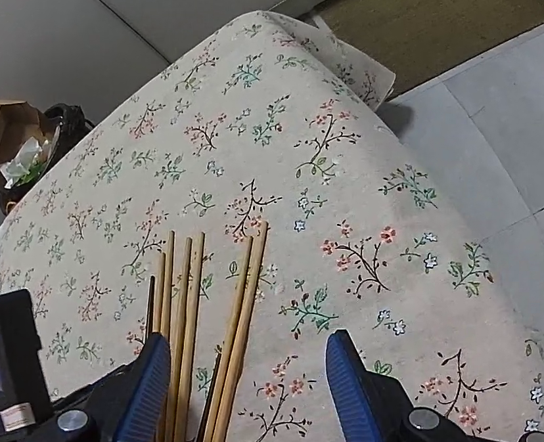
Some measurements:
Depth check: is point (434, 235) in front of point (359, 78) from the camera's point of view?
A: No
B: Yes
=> B
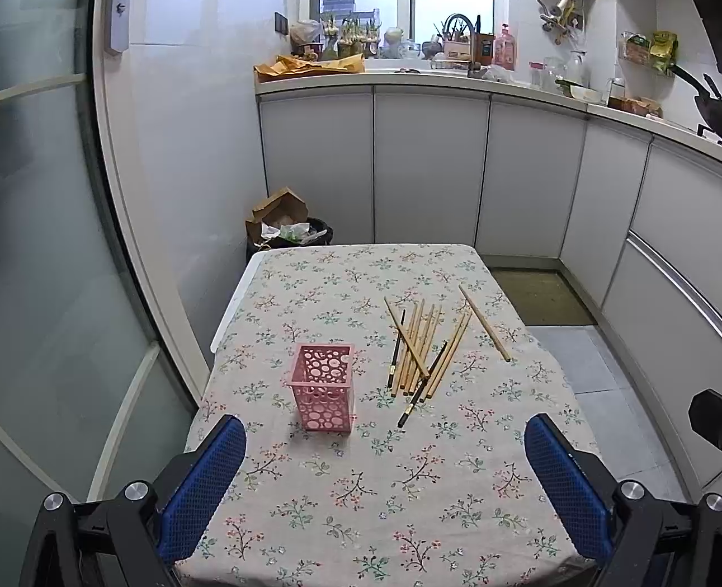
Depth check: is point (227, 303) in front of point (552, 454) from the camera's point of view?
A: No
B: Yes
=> A
